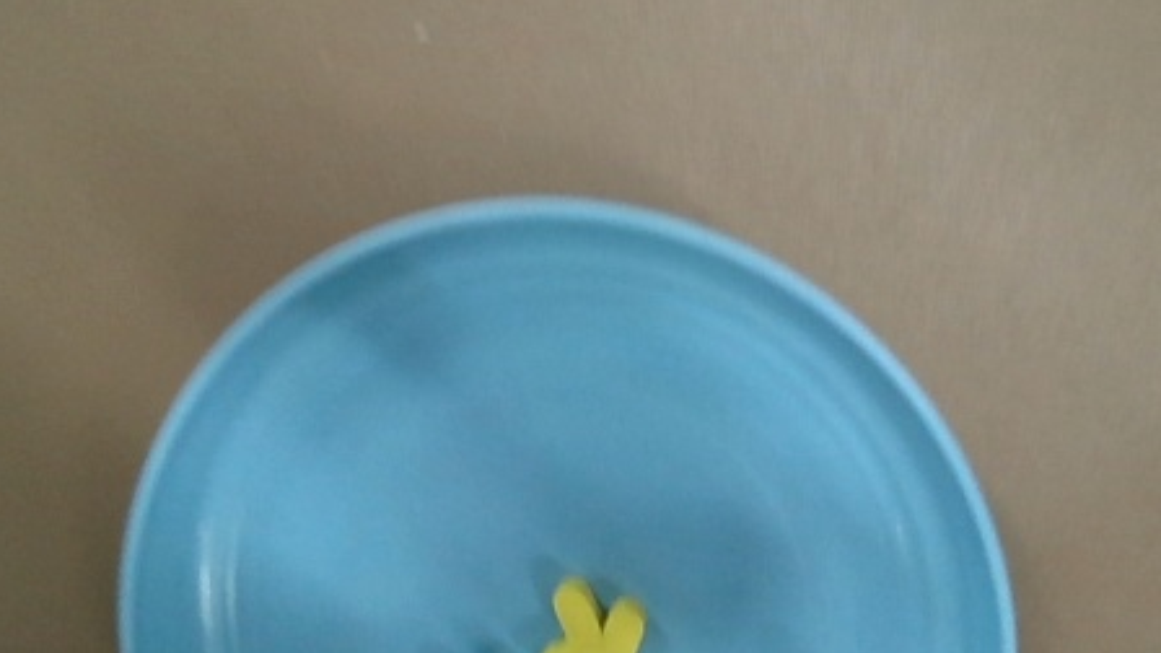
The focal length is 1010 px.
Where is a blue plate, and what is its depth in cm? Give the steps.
Position in the image: (493, 402)
Endpoints: (123, 573), (1004, 573)
Size in the image = 1004 - 123 = 881 px
Actual size ≈ 19.1 cm
Depth = focal length * actual size / size in the image = 1010 * 19.1 / 881 = 21.9 cm
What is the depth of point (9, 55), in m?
0.245
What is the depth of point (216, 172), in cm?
24.2
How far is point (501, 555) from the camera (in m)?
0.238
